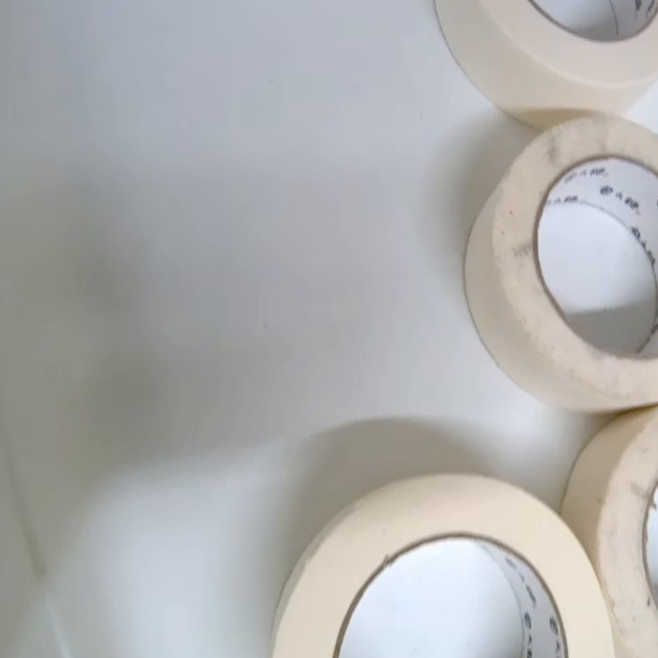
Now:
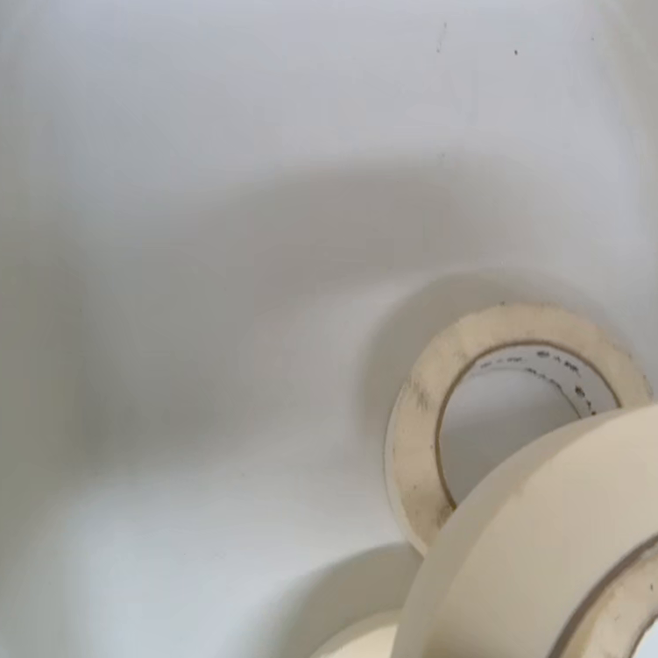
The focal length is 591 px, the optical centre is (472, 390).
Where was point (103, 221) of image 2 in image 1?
[134, 44]
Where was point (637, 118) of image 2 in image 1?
out of view
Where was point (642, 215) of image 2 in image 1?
out of view
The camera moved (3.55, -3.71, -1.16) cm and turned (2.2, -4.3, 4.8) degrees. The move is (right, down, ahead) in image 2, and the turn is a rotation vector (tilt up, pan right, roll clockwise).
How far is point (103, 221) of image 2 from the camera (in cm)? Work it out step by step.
Same point in image 1: (134, 44)
Lens distortion: small, but non-square pixels can throw off triangulation
Depth ≈ 25.0 cm
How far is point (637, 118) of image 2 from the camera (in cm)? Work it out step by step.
Same point in image 1: out of view, so can't triangulate
Depth ≈ 31.2 cm
